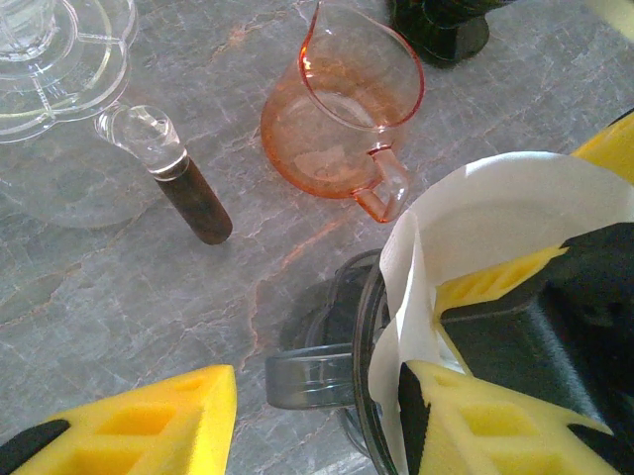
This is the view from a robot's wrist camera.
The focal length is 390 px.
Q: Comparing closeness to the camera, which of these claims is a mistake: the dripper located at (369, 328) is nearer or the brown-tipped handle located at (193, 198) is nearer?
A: the brown-tipped handle is nearer
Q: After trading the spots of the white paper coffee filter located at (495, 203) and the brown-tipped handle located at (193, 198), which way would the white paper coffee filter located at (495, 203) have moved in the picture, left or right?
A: left
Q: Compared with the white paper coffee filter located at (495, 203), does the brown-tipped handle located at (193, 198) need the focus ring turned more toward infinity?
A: yes
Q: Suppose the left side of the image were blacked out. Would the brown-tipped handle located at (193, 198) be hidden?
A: yes
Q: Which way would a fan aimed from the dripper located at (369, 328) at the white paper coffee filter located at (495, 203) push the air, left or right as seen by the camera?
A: right
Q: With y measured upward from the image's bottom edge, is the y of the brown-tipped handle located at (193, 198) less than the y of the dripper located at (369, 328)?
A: no
